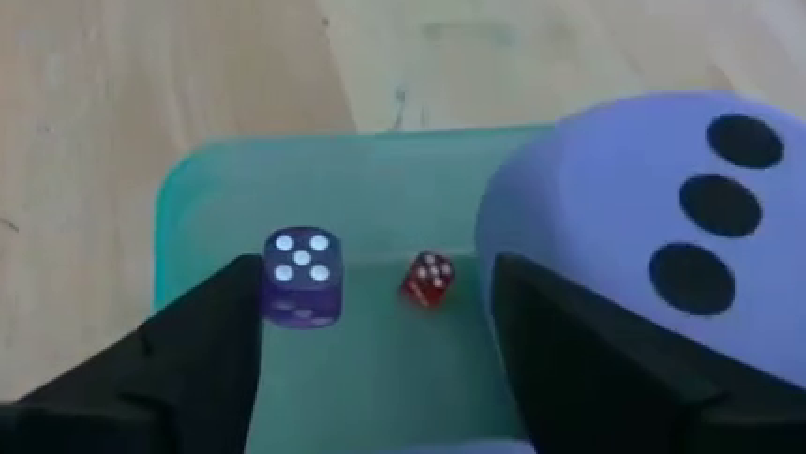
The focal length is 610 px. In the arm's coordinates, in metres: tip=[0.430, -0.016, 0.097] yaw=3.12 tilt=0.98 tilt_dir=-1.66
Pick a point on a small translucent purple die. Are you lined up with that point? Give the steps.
Small translucent purple die: at (302, 278)
Going straight down, the gripper lands at: (325, 404)
Offset right in the picture ≈ -0.014 m
Offset up in the picture ≈ -0.004 m
Picture right, in the arm's axes = (cos(yaw), sin(yaw)) = (cos(3.12), sin(3.12)) = (-1.000, 0.022)
Picture up, in the arm's axes = (-sin(yaw), cos(yaw)) = (-0.022, -1.000)
Move = offset right × picture right + offset up × picture up = -0.014 × (-1.000, 0.022) + (-0.004) × (-0.022, -1.000) = (0.014, 0.004) m
Target = tip + move = (0.430, -0.016) + (0.014, 0.004) = (0.444, -0.012) m
Distance to move = √(0.014² + 0.004²) = 0.015 m
Lined up (within 0.02 m)? 0.015 < 0.02, so yes
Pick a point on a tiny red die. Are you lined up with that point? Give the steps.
Tiny red die: at (426, 280)
Going straight down, the gripper lands at: (325, 404)
Offset right in the picture ≈ 0.033 m
Offset up in the picture ≈ 0.040 m
Picture right, in the arm's axes = (cos(yaw), sin(yaw)) = (cos(3.12), sin(3.12)) = (-1.000, 0.022)
Picture up, in the arm's axes = (-sin(yaw), cos(yaw)) = (-0.022, -1.000)
Move = offset right × picture right + offset up × picture up = 0.033 × (-1.000, 0.022) + 0.040 × (-0.022, -1.000) = (-0.034, -0.039) m
Target = tip + move = (0.430, -0.016) + (-0.034, -0.039) = (0.396, -0.055) m
Distance to move = √((-0.034)² + (-0.039)²) = 0.052 m
Lined up (within 0.02 m)? 0.052 ≥ 0.02, so no
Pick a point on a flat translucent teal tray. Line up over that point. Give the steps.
Flat translucent teal tray: at (222, 192)
Going straight down, the gripper lands at: (325, 404)
Offset right in the picture ≈ -0.037 m
Offset up in the picture ≈ 0.069 m
Picture right, in the arm's axes = (cos(yaw), sin(yaw)) = (cos(3.12), sin(3.12)) = (-1.000, 0.022)
Picture up, in the arm's axes = (-sin(yaw), cos(yaw)) = (-0.022, -1.000)
Move = offset right × picture right + offset up × picture up = -0.037 × (-1.000, 0.022) + 0.069 × (-0.022, -1.000) = (0.035, -0.070) m
Target = tip + move = (0.430, -0.016) + (0.035, -0.070) = (0.465, -0.086) m
Distance to move = √(0.035² + (-0.070)²) = 0.078 m
Lined up to begin with (within 0.02 m)? 0.078 ≥ 0.02, so no
